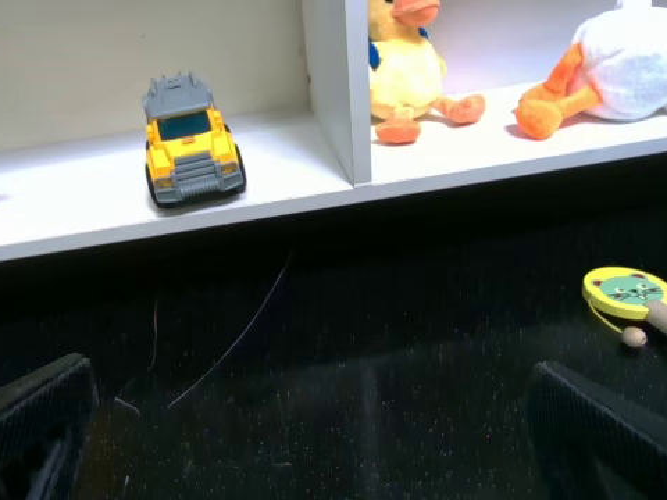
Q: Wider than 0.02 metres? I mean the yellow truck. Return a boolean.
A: True
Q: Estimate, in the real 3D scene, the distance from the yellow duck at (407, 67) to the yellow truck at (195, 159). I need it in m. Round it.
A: 0.18
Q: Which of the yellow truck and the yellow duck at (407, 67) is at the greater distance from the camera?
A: yellow duck
